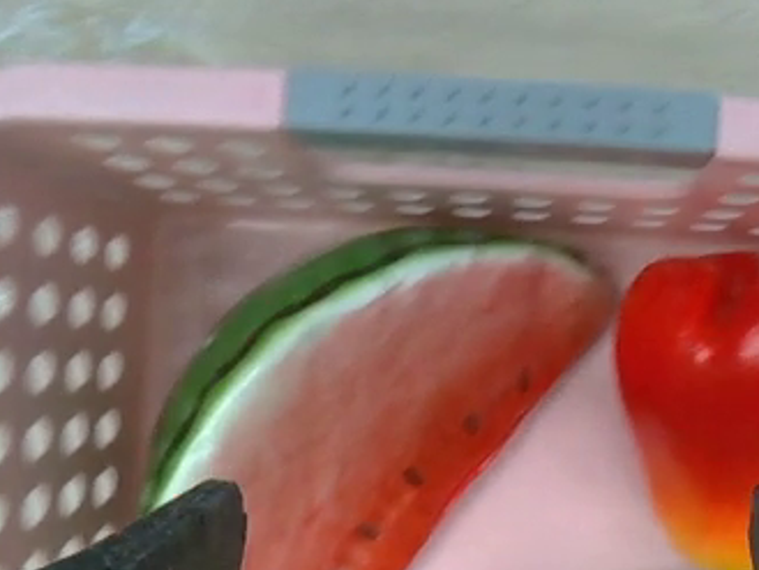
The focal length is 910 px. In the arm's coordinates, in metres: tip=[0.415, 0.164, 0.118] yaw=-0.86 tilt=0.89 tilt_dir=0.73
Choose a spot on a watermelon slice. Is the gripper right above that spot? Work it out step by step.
Watermelon slice: pixel (361, 386)
Where the gripper would land: (508, 461)
Gap right in the picture ~ -0.031 m
Gap up in the picture ~ 0.020 m
Picture right, in the arm's axes = (cos(yaw), sin(yaw)) = (cos(-0.86), sin(-0.86)) = (0.652, -0.758)
Picture up, in the arm's axes = (-sin(yaw), cos(yaw)) = (0.758, 0.652)
Move = gap right * picture right + gap up * picture up = -0.031 * (0.652, -0.758) + 0.020 * (0.758, 0.652) = (-0.005, 0.037) m
New position = tip + move = (0.415, 0.164) + (-0.005, 0.037) = (0.410, 0.201) m
Distance to move = sqrt((-0.005)**2 + 0.037**2) = 0.037 m
Lined up (within 0.02 m)? 0.037 >= 0.02, so no
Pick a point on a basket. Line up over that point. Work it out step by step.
Basket: pixel (114, 201)
Where the gripper would land: (508, 461)
Gap right in the picture ~ -0.090 m
Gap up in the picture ~ 0.063 m
Picture right, in the arm's axes = (cos(yaw), sin(yaw)) = (cos(-0.86), sin(-0.86)) = (0.652, -0.758)
Picture up, in the arm's axes = (-sin(yaw), cos(yaw)) = (0.758, 0.652)
Move = gap right * picture right + gap up * picture up = -0.090 * (0.652, -0.758) + 0.063 * (0.758, 0.652) = (-0.011, 0.109) m
New position = tip + move = (0.415, 0.164) + (-0.011, 0.109) = (0.404, 0.273) m
Distance to move = sqrt((-0.011)**2 + 0.109**2) = 0.110 m
Lined up already (within 0.02 m)? 0.110 >= 0.02, so no
